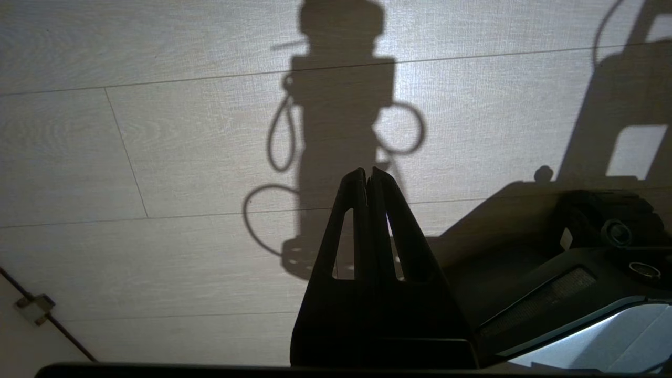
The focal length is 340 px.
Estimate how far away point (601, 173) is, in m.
0.477
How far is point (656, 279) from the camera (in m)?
0.284
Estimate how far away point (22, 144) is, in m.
0.488
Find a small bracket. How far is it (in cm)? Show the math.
Location: (33, 307)
Opposite edges: (26, 297), (47, 318)
Size in the image = sqrt((47 - 26)^2 + (318 - 297)^2) = 30 px
Physical size: about 4.9 cm
Depth = focal length * physical size / size in the image = 340 * 4.9 / 30 = 55.5 cm
